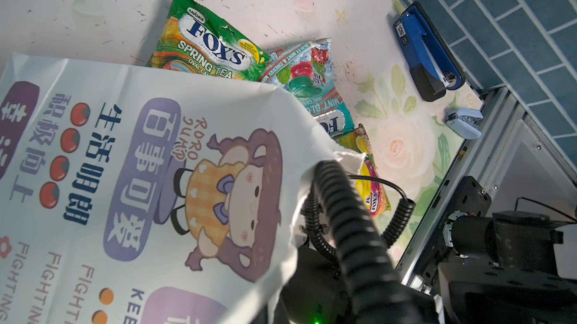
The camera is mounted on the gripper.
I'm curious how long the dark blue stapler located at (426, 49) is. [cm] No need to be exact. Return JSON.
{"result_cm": 15}
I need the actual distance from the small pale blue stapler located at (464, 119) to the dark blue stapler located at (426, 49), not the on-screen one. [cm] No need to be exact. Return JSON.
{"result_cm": 14}
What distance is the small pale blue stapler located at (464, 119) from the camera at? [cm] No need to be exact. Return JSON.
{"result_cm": 42}
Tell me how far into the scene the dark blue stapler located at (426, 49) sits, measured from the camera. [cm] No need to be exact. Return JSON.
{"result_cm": 40}
